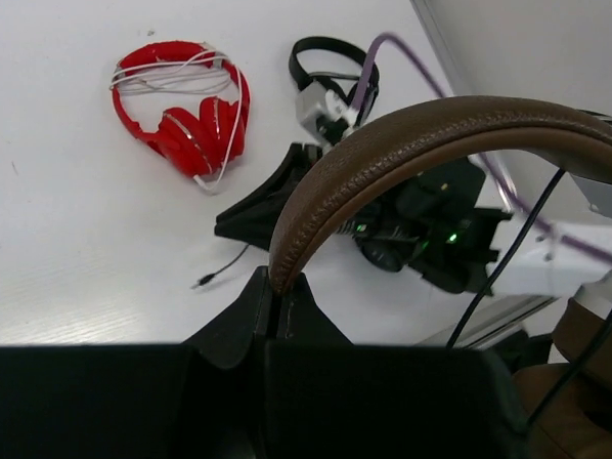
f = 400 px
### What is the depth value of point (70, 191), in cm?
47.0

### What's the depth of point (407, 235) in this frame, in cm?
38.9

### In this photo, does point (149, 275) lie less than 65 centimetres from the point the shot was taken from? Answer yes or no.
Yes.

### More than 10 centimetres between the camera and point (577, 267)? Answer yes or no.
Yes.

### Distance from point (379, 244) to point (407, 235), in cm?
16.7

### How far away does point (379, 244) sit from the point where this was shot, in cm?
55.6

